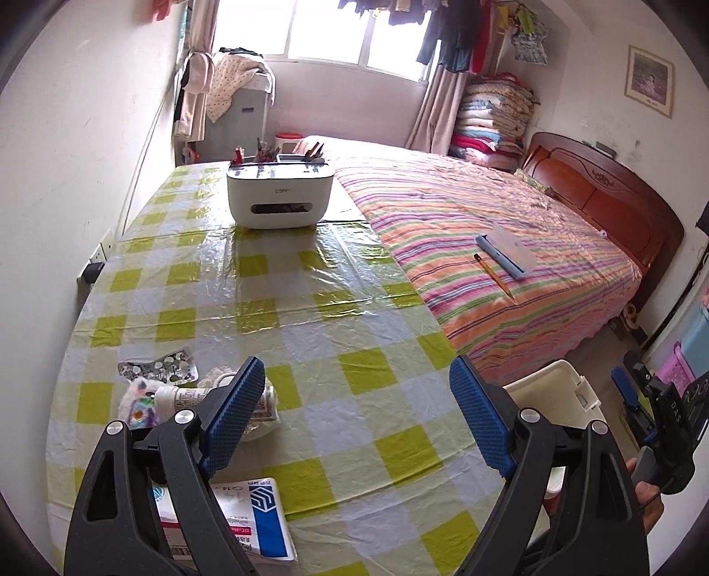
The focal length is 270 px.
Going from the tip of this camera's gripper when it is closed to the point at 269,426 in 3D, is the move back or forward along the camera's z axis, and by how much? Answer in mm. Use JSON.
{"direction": "forward", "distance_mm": 87}

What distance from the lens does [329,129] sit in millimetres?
2381

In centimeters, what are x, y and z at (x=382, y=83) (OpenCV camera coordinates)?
(27.0, -211.5, 218.5)

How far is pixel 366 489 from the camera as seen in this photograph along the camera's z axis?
0.664ft

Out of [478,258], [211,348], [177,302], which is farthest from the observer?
[478,258]

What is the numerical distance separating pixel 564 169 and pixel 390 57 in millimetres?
2023

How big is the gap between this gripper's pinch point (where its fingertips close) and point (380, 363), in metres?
0.199

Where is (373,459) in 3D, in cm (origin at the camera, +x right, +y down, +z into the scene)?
(1.7, 16.3, 22.8)

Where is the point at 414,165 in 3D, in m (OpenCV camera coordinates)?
(0.262, -0.564, 1.125)

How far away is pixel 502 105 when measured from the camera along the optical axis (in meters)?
1.875

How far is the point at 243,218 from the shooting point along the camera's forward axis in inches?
17.95

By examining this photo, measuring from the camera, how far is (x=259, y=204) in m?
0.447

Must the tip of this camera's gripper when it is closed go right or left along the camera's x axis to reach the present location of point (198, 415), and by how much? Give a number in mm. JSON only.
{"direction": "left", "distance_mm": 51}

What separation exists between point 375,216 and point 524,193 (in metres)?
1.349

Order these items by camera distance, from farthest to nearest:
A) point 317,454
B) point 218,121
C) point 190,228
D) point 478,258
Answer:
point 218,121 > point 478,258 > point 190,228 > point 317,454

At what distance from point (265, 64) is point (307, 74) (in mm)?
647

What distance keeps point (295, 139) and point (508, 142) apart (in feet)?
6.661

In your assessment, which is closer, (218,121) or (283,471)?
(283,471)

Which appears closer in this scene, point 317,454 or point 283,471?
point 283,471

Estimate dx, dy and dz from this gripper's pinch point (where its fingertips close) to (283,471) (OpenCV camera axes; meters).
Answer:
(-0.066, 0.130, 0.073)

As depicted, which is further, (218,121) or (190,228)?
(218,121)

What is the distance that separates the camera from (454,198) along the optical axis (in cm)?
86.5

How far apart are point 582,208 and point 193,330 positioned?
2486 mm

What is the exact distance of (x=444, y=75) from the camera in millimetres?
2047

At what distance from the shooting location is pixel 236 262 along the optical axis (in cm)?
41.7

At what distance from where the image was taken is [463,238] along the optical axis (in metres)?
0.620

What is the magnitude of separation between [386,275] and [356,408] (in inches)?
9.80
